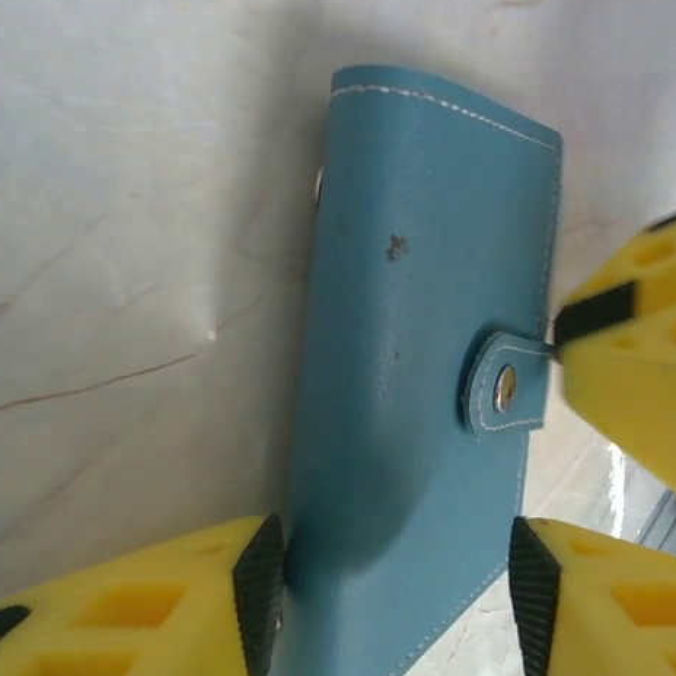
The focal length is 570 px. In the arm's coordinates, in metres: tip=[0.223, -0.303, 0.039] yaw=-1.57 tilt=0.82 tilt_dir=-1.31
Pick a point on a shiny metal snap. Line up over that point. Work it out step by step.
Shiny metal snap: at (506, 386)
Spot straight below the gripper: (382, 538)
Gap right in the image ≈ 0.036 m
Gap up in the image ≈ 0.017 m
Image right, in the arm's axes = (cos(yaw), sin(yaw)) = (cos(-1.57), sin(-1.57)) = (0.001, -1.000)
Image up, in the arm's axes = (-sin(yaw), cos(yaw)) = (1.000, 0.001)
Move = gap right * image right + gap up * image up = 0.036 * (0.001, -1.000) + 0.017 * (1.000, 0.001) = (0.017, -0.036) m
Target = tip + move = (0.223, -0.303) + (0.017, -0.036) = (0.240, -0.339) m
Length of the move = sqrt(0.017^2 + (-0.036)^2) = 0.040 m
Lined up to begin with (within 0.02 m)? 0.040 >= 0.02, so no
